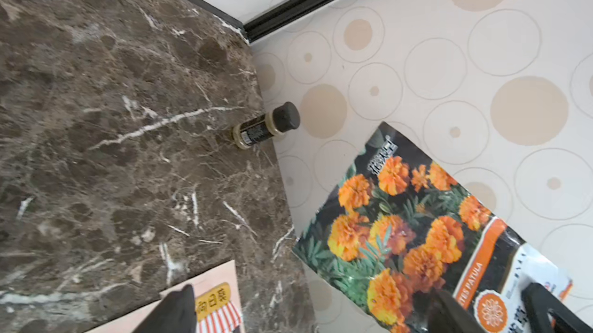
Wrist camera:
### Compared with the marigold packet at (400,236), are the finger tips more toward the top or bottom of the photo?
Bottom

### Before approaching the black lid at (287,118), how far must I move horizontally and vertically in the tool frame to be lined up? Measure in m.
0.027 m left / 0.108 m down

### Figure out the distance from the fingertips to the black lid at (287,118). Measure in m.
0.373 m

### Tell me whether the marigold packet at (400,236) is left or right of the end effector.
Right

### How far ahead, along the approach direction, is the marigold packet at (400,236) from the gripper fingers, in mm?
104 mm

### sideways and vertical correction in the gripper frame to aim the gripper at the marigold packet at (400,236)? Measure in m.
0.066 m right / 0.076 m down

